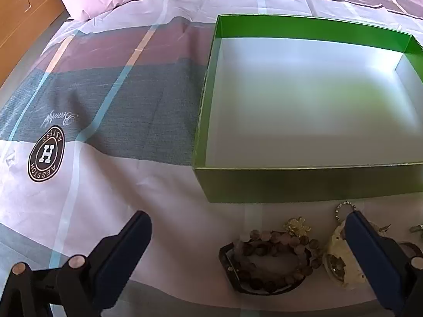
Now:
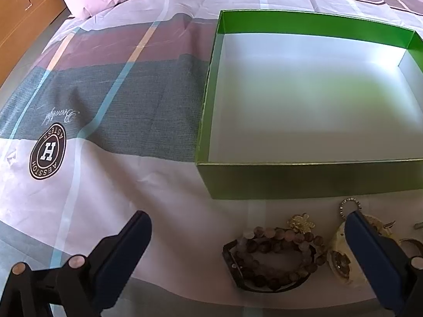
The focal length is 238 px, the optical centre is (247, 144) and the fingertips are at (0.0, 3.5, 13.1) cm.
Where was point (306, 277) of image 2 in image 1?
[302, 280]
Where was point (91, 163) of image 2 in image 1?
[89, 166]
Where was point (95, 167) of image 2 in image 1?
[94, 170]
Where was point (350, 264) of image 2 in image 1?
[345, 267]
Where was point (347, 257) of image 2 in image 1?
[342, 260]
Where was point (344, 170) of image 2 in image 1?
[340, 174]
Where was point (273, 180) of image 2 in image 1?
[269, 184]
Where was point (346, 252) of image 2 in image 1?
[341, 255]
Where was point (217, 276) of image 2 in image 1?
[214, 279]
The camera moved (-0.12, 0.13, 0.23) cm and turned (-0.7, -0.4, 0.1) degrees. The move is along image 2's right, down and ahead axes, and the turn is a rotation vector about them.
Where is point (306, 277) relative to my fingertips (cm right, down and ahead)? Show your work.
In image 1: (302, 280)
Lens distortion: too large to triangulate
Depth by eye ≈ 16.6 cm
Right of the camera ≈ 4.8 cm
Down from the camera ≈ 10.7 cm
From the fingertips = (right, down, depth) - fingertips = (4.8, 10.7, 16.6) - (0.0, 3.5, 13.1) = (4.8, 7.2, 3.5) cm
Would the fingertips close on that exact spot? no
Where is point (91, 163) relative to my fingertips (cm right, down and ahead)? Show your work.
In image 1: (89, 166)
Lens distortion: too large to triangulate
Depth by eye ≈ 21.8 cm
Right of the camera ≈ -16.9 cm
Down from the camera ≈ 2.1 cm
From the fingertips = (right, down, depth) - fingertips = (-16.9, 2.1, 21.8) - (0.0, 3.5, 13.1) = (-16.9, -1.4, 8.7) cm
Would the fingertips close on that exact spot? no
